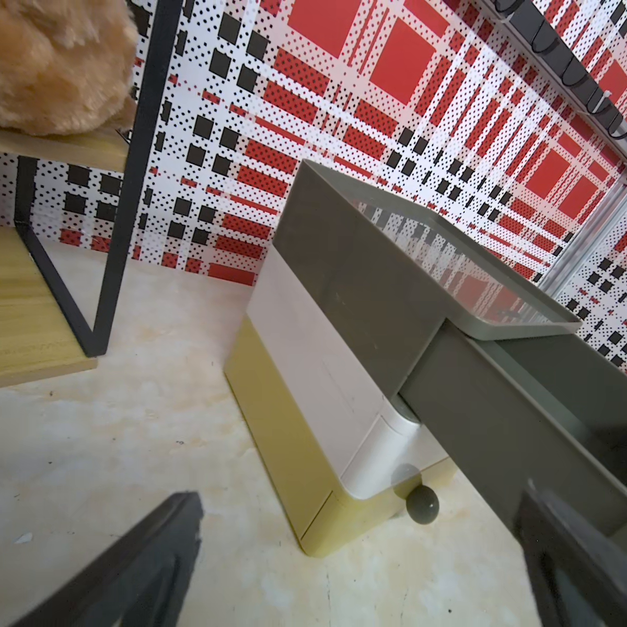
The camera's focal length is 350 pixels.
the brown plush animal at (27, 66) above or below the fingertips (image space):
above
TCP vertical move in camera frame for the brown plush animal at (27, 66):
up
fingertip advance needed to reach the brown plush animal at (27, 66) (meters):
0.108
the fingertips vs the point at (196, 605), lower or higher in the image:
higher
